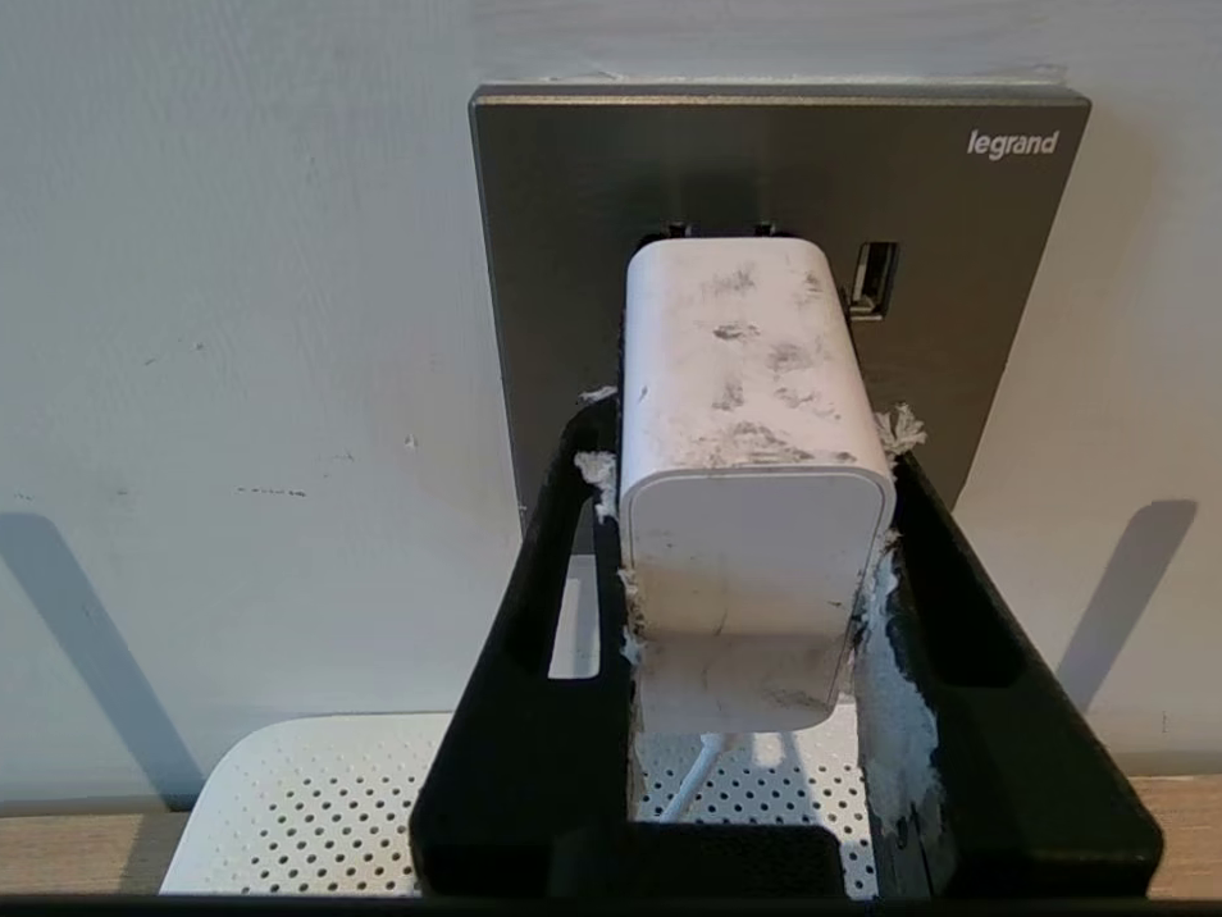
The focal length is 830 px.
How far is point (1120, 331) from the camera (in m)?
0.140
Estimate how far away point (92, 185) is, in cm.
12.1
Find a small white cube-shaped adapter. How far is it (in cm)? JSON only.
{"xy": [753, 460], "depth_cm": 8.6}
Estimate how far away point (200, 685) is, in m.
0.200
